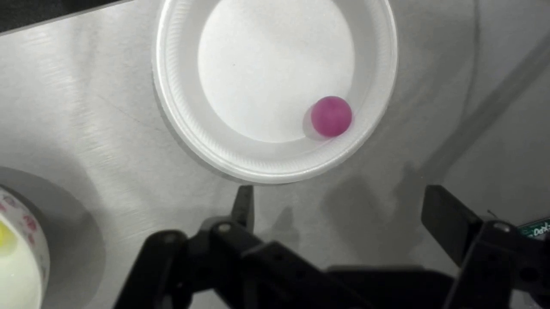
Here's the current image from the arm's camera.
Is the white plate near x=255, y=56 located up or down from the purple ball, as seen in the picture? up
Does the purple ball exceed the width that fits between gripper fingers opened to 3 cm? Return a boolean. true
